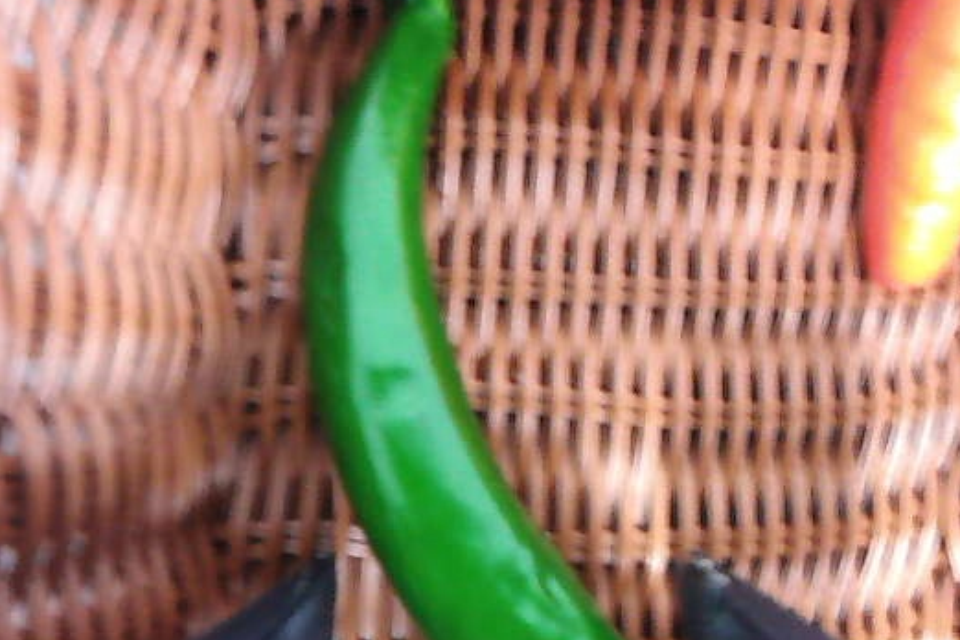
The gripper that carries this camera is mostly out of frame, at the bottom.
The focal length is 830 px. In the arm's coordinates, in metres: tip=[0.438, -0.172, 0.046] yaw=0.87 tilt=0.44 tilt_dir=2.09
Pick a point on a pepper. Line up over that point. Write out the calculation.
Pepper: pixel (442, 523)
Going straight down, the gripper lands at: (517, 614)
Error right in the picture: about -0.012 m
Error up in the picture: about 0.014 m
Picture right, in the arm's axes = (cos(yaw), sin(yaw)) = (cos(0.87), sin(0.87)) = (0.645, 0.764)
Picture up, in the arm's axes = (-sin(yaw), cos(yaw)) = (-0.764, 0.645)
Move = error right * picture right + error up * picture up = -0.012 * (0.645, 0.764) + 0.014 * (-0.764, 0.645) = (-0.018, 0.000) m
Goal = tip + move = (0.438, -0.172) + (-0.018, 0.000) = (0.420, -0.172) m
Length of the move = sqrt((-0.018)^2 + 0.000^2) = 0.018 m
Lined up to begin with (within 0.02 m)? 0.018 < 0.02, so yes
